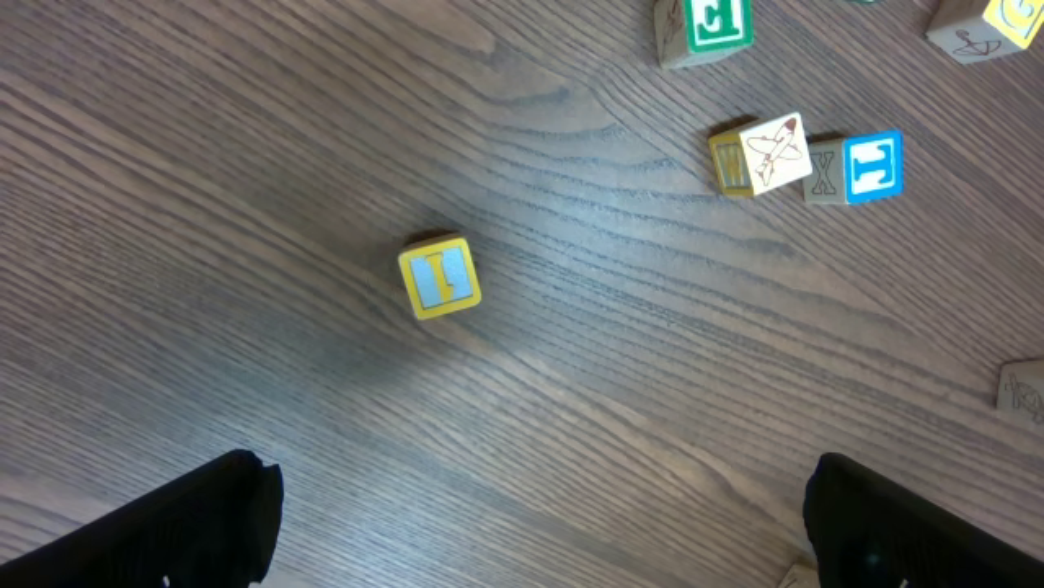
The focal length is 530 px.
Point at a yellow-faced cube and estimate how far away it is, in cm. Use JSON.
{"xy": [436, 267], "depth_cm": 22.4}
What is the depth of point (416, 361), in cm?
26.2
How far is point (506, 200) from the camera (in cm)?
25.3
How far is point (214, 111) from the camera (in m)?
0.23
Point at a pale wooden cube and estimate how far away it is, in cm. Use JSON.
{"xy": [1020, 389], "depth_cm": 30.3}
